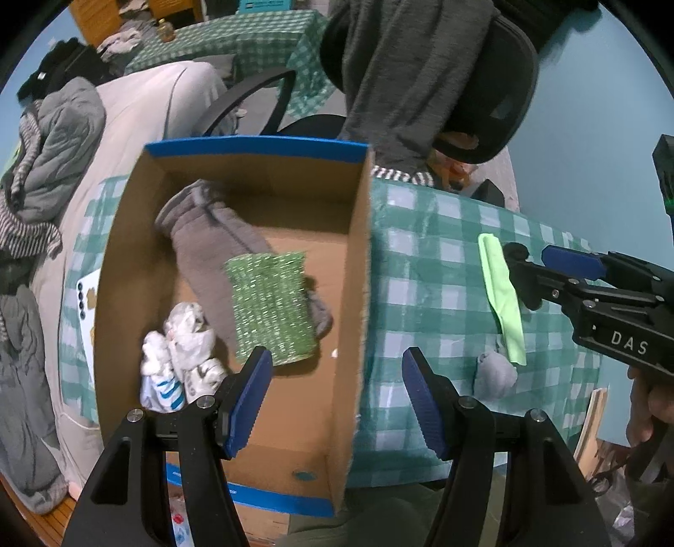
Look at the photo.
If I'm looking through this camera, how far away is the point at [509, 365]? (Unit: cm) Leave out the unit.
24.4
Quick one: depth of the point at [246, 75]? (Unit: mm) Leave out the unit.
1033
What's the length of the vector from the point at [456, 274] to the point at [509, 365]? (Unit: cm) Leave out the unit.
13.3
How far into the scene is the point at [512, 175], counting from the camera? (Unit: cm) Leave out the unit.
68.6
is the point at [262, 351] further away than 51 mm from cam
yep
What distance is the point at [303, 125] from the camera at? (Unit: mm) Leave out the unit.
569
